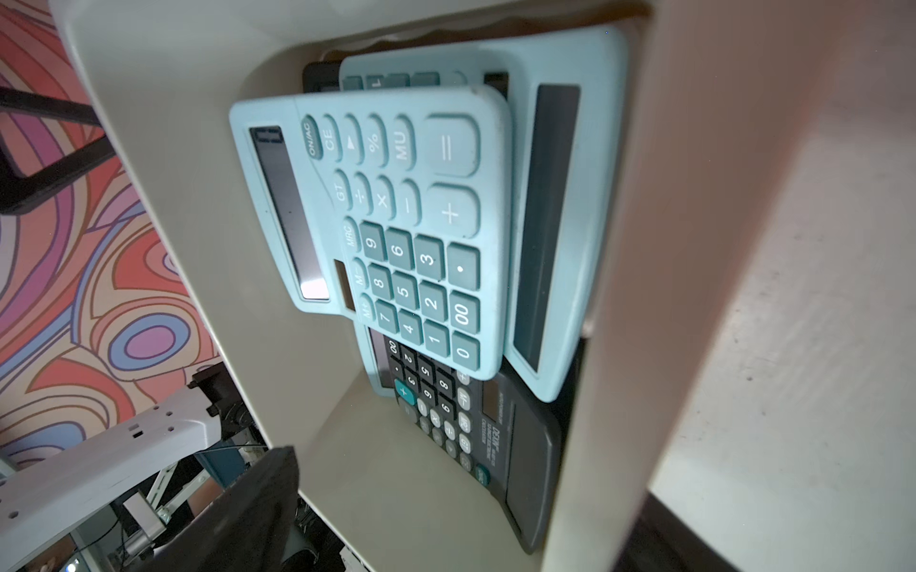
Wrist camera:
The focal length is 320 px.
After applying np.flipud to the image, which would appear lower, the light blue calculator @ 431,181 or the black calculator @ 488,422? The light blue calculator.
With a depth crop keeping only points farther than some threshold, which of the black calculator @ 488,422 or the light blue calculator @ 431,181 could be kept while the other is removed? The black calculator.
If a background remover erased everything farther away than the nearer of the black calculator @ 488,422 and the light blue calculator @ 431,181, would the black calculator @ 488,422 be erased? Yes.
